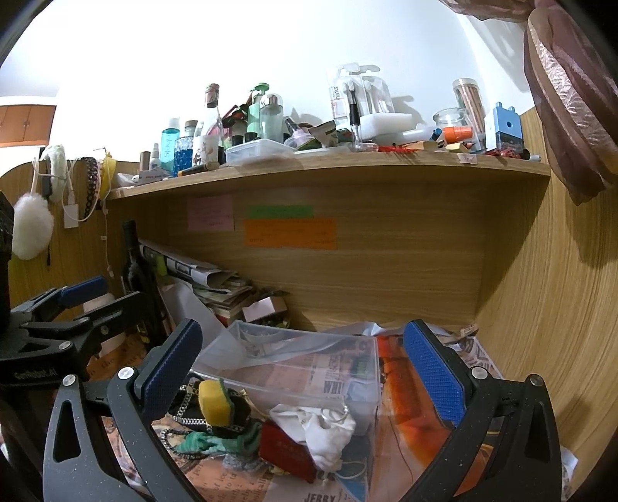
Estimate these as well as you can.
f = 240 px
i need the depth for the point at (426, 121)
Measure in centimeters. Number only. 38.4
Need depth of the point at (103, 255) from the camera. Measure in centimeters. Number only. 38.7
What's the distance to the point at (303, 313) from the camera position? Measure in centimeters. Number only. 53.1
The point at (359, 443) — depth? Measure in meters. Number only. 0.229
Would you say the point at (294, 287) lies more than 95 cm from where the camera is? Nope.
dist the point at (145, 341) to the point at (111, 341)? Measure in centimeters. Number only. 8.3
